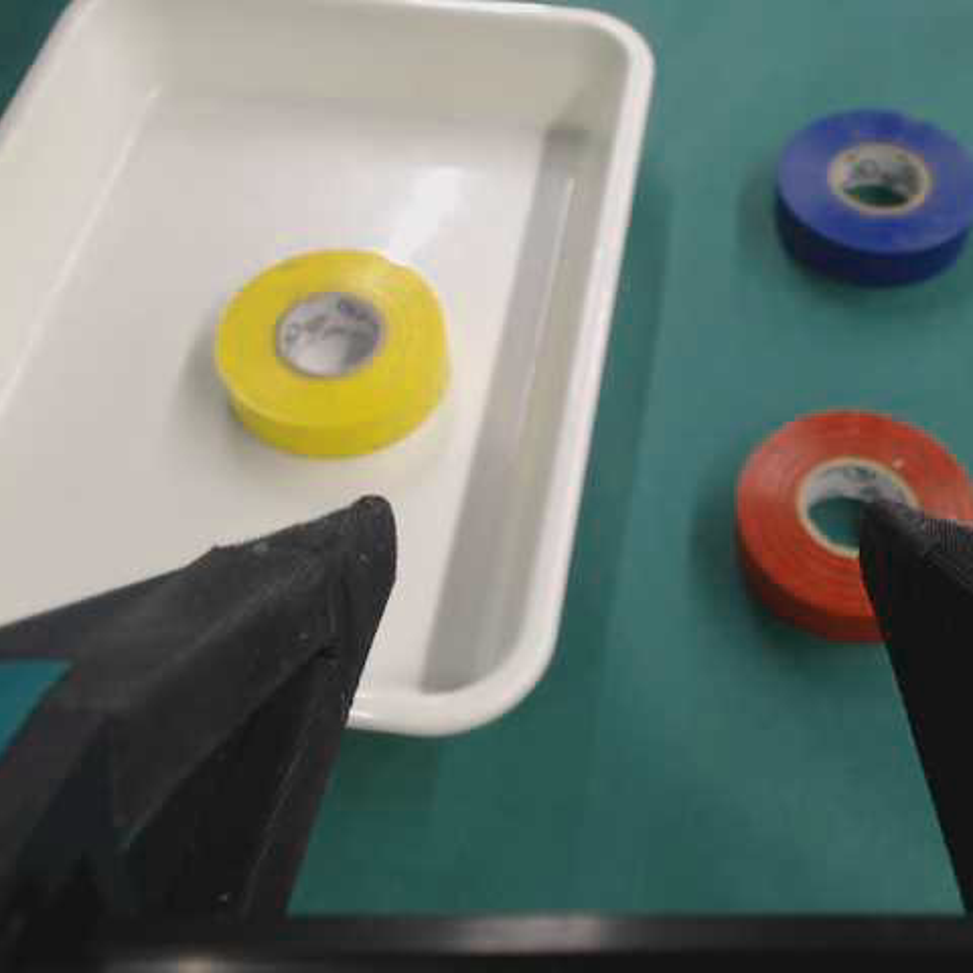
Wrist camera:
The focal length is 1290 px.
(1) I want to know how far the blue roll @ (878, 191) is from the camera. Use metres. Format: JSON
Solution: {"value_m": 0.488}
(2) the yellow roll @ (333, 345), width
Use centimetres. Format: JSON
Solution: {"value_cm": 7.4}
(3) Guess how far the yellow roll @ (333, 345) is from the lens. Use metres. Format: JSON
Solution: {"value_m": 0.440}
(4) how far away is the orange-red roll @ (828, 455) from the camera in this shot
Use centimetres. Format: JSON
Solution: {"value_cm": 40.3}
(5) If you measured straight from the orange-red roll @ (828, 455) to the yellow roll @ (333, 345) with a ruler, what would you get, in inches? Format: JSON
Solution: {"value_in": 6.7}
